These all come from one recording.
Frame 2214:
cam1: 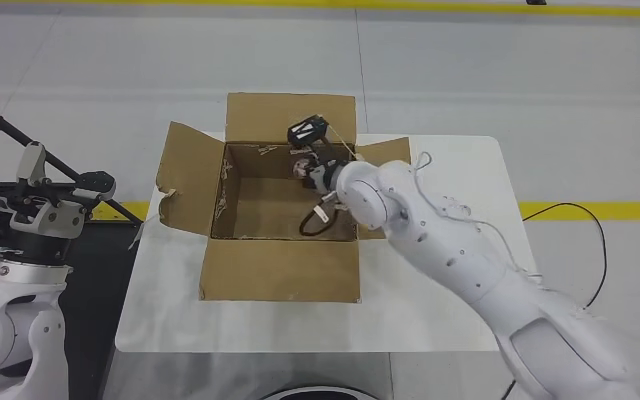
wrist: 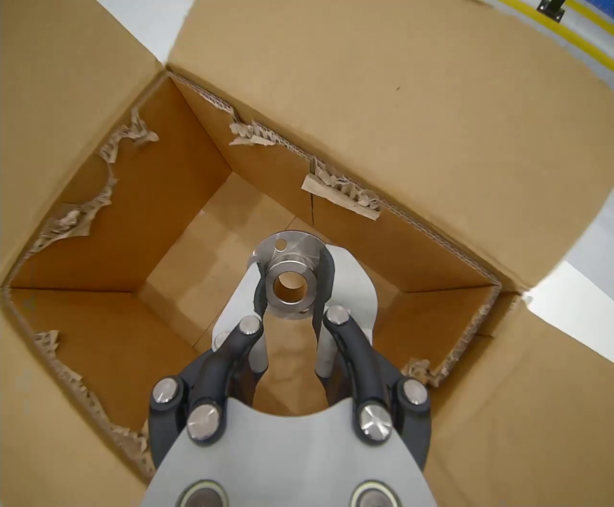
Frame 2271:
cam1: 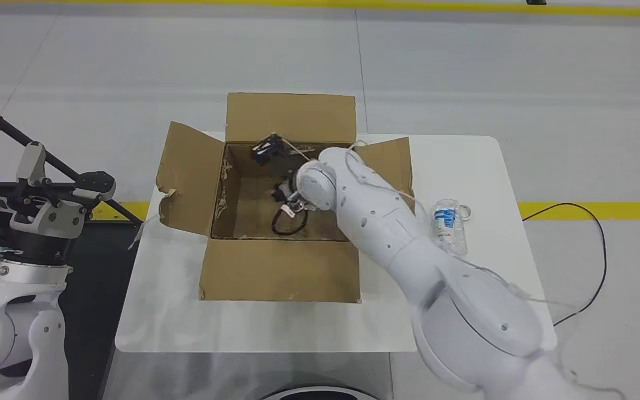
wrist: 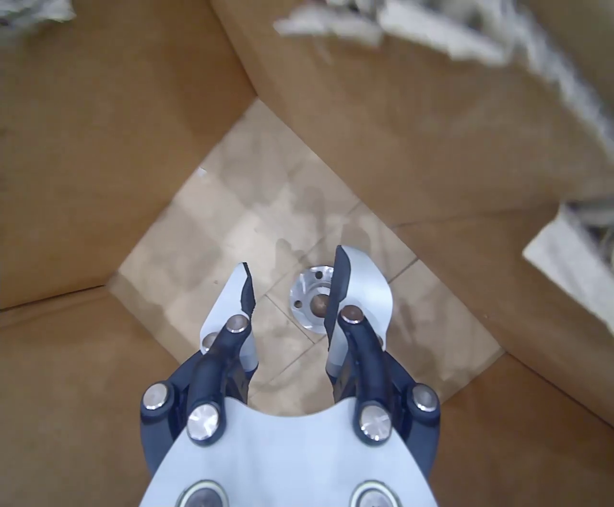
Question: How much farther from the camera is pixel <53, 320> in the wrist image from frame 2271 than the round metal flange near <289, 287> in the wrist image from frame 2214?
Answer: 2.9 centimetres

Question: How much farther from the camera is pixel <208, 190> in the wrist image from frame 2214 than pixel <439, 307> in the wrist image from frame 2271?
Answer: 12.5 centimetres

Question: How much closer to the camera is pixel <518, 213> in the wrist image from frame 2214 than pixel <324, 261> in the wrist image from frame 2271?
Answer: 7.2 centimetres

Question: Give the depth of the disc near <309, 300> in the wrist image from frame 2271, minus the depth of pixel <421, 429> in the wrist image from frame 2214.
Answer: 12.5 centimetres

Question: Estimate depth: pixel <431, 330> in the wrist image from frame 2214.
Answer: about 18.4 centimetres

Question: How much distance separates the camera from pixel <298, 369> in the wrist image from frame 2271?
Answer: about 20.4 centimetres

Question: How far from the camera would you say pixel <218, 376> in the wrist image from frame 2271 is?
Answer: about 6.7 centimetres

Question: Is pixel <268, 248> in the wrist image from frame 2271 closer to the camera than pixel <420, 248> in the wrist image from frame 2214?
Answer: no

